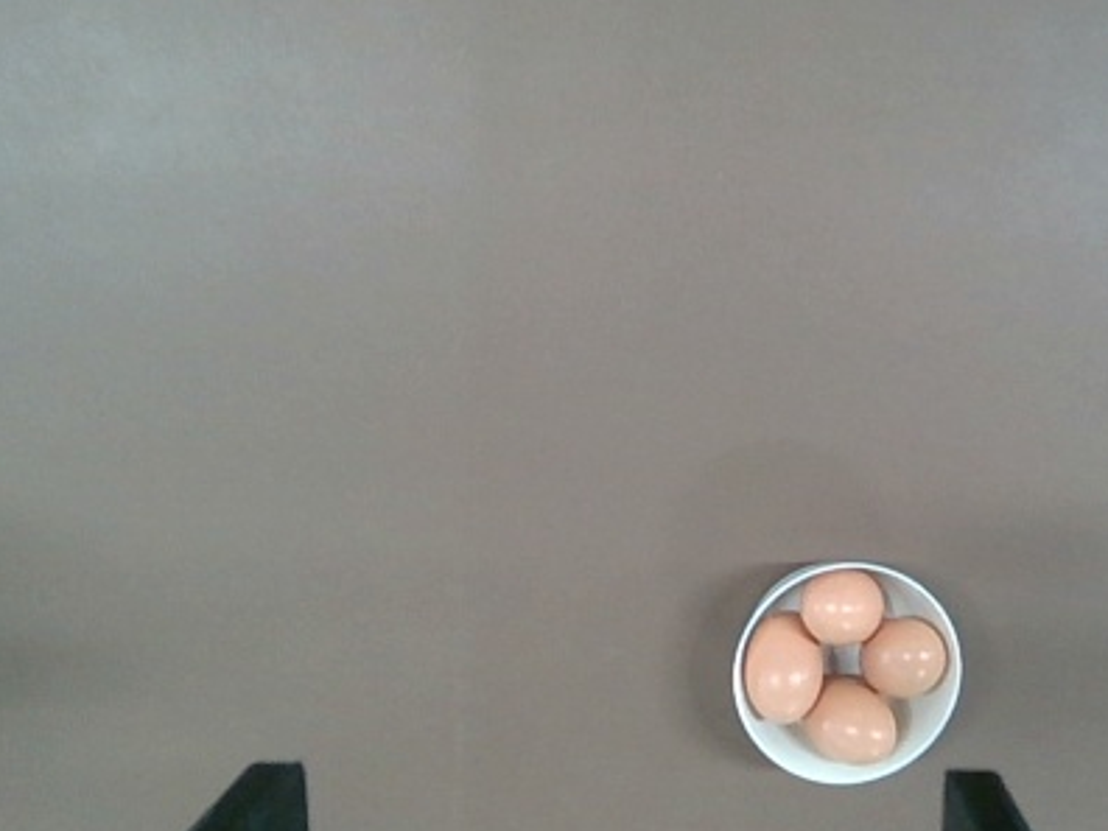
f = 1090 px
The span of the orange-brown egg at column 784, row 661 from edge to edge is 4.0 centimetres.
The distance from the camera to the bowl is 56.3 centimetres.
